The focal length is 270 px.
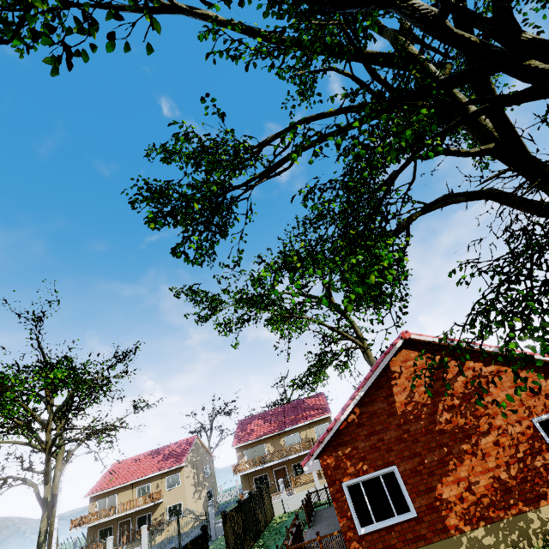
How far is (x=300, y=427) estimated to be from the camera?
116 ft

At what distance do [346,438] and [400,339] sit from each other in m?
4.43

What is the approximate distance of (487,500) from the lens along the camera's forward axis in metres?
8.82

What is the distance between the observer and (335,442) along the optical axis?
33.9 ft

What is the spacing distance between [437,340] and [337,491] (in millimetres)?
6799

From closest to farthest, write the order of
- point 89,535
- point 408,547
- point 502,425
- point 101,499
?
point 408,547 → point 502,425 → point 89,535 → point 101,499

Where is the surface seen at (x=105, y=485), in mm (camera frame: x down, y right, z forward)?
(27811, -22260, 36250)

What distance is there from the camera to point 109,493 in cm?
3562

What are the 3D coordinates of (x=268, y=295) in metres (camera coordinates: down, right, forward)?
(1.94, -0.52, 25.39)

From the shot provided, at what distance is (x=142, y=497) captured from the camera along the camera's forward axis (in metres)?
32.3

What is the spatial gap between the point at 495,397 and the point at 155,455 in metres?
44.7

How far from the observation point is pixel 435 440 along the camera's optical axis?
9.81 m

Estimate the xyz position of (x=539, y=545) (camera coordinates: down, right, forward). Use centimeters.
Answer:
(804, 786, 816)

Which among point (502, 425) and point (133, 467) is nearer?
point (502, 425)

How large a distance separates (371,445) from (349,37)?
11974 mm

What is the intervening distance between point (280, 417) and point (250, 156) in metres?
35.7

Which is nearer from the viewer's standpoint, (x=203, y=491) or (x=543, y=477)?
(x=543, y=477)

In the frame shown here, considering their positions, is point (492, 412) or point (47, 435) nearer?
point (492, 412)

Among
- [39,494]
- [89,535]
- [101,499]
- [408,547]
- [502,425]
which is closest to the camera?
[408,547]

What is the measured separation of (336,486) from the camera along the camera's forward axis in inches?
381

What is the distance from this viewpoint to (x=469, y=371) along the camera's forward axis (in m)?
10.7

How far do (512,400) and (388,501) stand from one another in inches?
319

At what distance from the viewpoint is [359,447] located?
10.1 meters
